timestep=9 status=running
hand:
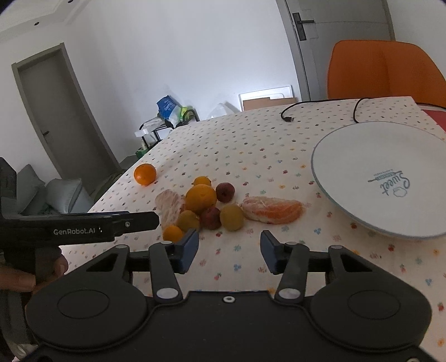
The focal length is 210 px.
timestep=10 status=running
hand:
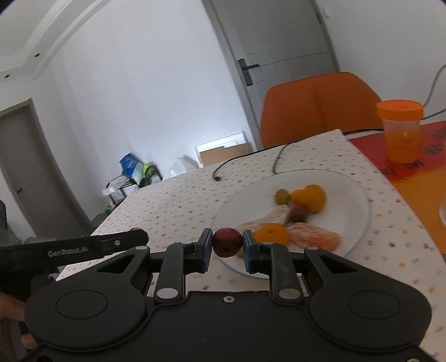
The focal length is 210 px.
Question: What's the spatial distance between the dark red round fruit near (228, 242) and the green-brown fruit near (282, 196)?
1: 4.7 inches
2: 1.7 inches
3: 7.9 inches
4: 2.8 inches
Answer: 3

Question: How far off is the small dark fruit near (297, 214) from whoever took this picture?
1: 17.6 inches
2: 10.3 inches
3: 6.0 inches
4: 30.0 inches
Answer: 2

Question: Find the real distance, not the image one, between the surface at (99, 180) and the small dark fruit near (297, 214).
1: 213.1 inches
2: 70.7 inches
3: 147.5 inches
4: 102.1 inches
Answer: 4

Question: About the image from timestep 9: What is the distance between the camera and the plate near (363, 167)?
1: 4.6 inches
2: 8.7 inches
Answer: 2

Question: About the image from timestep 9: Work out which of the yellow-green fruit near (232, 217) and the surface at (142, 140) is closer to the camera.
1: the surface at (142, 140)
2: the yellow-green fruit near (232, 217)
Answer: 2

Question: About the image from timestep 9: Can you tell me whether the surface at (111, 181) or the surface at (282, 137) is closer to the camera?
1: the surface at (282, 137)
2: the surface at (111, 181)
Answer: 1

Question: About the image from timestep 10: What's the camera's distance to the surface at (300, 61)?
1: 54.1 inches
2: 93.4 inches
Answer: 1

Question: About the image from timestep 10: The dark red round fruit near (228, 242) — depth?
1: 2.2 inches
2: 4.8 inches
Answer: 2

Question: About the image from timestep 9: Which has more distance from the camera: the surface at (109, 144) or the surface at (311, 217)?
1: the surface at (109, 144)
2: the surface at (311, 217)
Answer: 1

